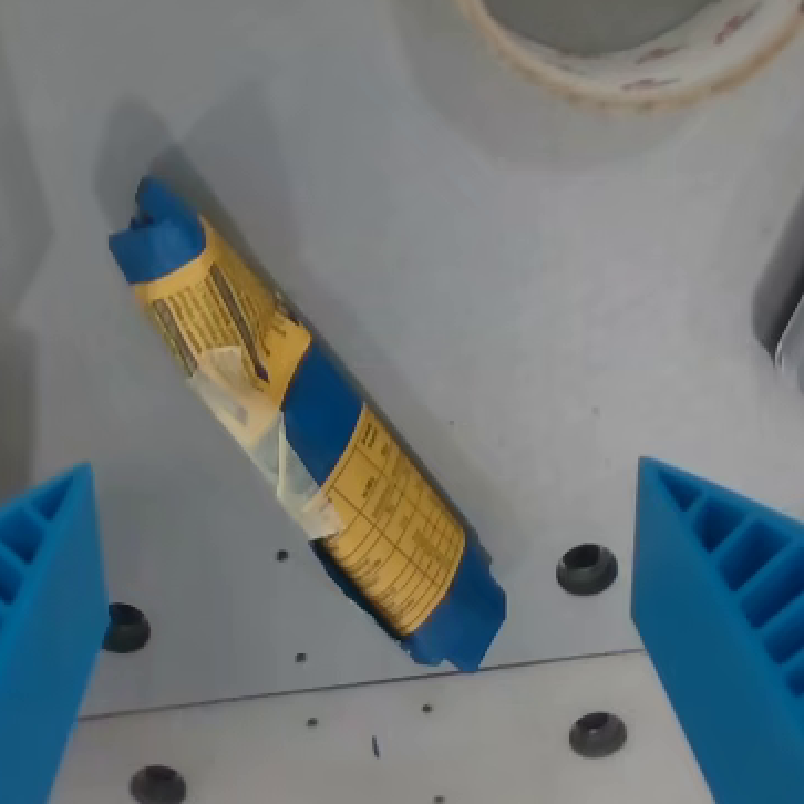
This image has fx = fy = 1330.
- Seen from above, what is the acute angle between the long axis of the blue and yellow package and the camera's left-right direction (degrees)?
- Around 55°.
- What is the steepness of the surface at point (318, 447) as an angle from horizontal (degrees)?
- Around 48°.
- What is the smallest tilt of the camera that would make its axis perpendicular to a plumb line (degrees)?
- Around 67°.
